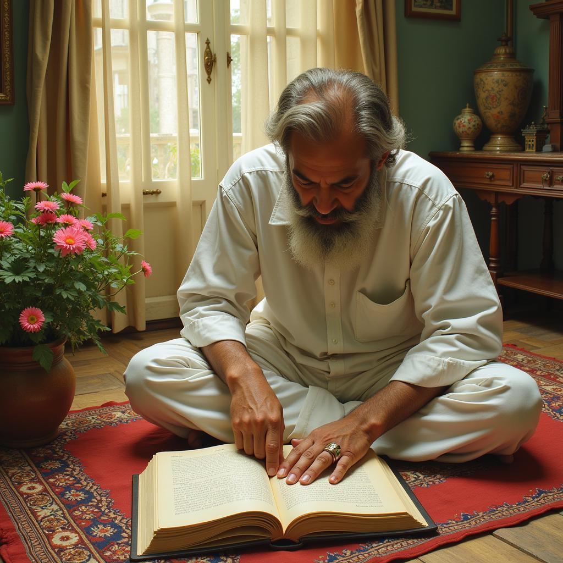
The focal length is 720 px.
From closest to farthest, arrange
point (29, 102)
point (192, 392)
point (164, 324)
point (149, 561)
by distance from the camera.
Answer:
point (149, 561)
point (192, 392)
point (29, 102)
point (164, 324)

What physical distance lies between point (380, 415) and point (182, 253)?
2.08m

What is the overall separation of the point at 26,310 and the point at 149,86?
187 cm

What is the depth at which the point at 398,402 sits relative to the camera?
1718 mm

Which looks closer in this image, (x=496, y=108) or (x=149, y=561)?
(x=149, y=561)

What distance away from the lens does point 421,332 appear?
195 cm

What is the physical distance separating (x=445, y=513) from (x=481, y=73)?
2958 mm

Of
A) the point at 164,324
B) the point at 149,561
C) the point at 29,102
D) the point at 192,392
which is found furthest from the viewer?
the point at 164,324

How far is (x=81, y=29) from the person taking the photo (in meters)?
3.12

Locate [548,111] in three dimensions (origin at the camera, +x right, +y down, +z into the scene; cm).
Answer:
(136, -86, 367)

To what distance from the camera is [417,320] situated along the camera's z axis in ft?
6.69

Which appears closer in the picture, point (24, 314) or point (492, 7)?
point (24, 314)

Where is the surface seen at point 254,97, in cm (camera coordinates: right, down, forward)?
(-13, -91, 357)

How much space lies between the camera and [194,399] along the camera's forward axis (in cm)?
185

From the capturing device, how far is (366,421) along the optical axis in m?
1.66

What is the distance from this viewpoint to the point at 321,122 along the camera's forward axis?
166cm

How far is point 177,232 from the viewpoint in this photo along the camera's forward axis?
11.8ft

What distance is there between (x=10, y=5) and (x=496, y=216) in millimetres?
2471

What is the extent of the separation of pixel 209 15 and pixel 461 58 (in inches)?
61.7

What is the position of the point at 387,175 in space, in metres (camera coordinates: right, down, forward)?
(0.28, -0.28, 1.92)

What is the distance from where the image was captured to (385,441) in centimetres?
181

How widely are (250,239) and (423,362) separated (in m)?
0.58
